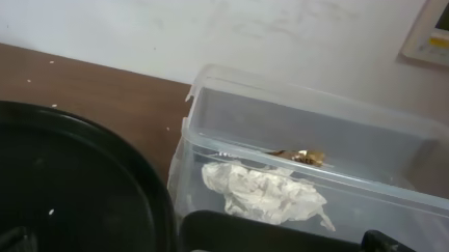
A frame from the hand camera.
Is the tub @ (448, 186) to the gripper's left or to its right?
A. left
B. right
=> B
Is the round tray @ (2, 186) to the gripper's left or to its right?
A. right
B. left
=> B
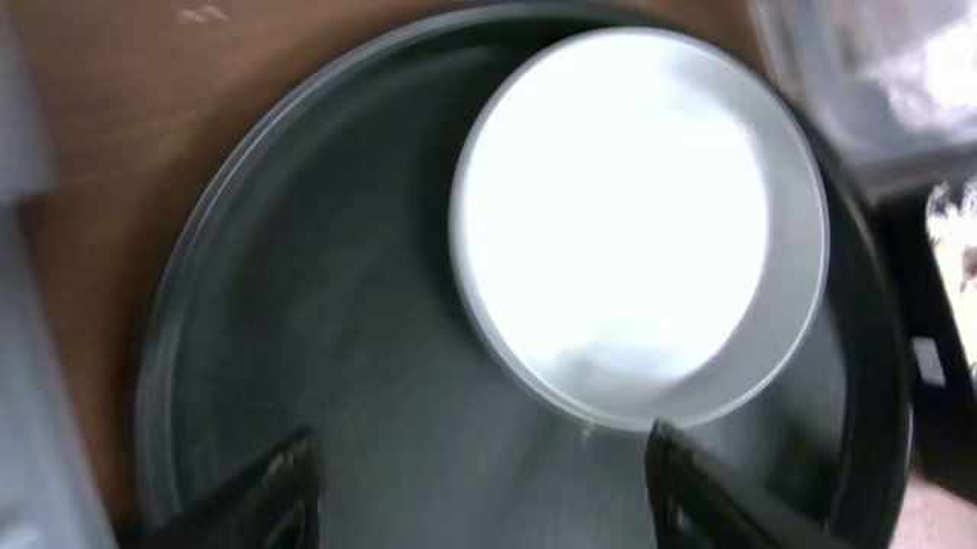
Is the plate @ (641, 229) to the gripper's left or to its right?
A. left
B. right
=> B
